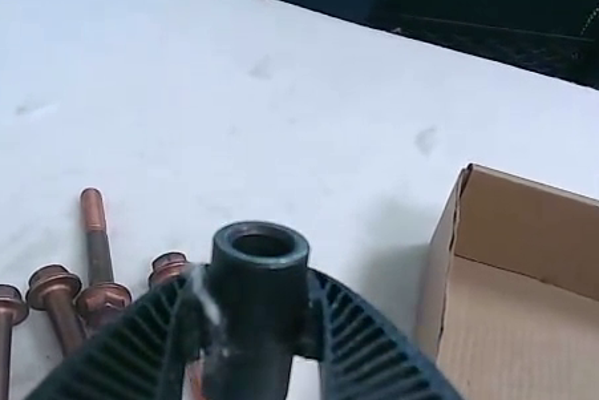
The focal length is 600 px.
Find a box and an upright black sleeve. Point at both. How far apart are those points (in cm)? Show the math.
Box: pixel (567, 332), depth ~ 25.9 cm
Upright black sleeve: pixel (251, 324), depth ~ 11.5 cm
Difference in the image plane ~ 13.2 cm
Depth difference = 25.9 - 11.5 = 14.4 cm
Distance = sqrt(difference in the image plane**2 + depth difference**2) = sqrt(13.2**2 + 14.4**2) = 19.5 cm
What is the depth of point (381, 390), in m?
0.10
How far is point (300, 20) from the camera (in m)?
0.45
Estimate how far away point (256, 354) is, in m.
0.12
